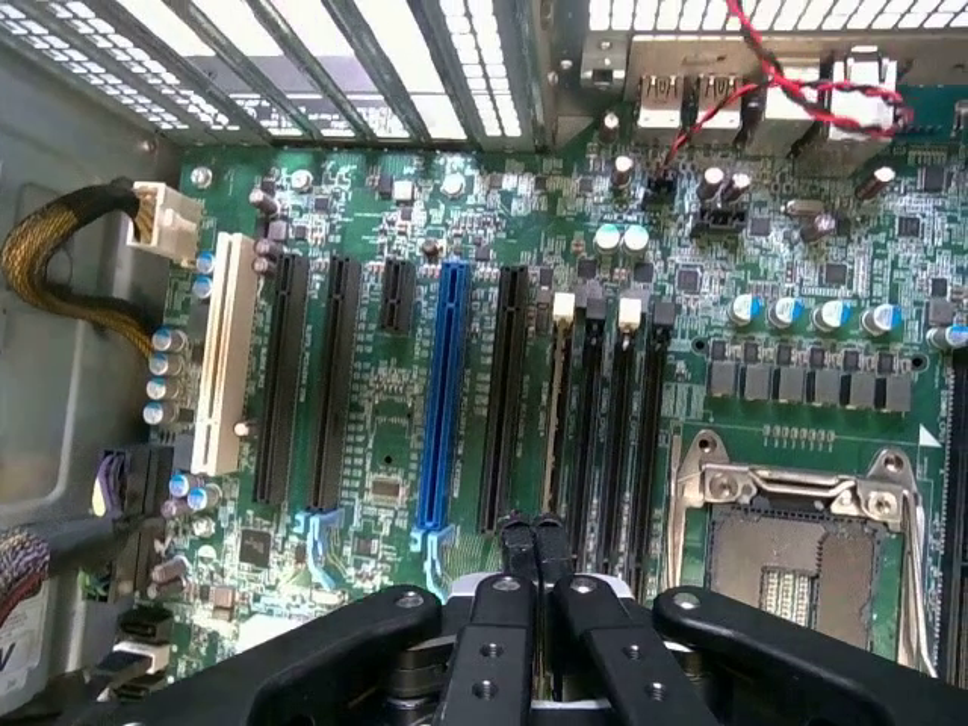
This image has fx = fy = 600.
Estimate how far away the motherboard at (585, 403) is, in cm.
20.2
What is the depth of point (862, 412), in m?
0.187
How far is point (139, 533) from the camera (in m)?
0.208
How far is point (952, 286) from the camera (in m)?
0.185
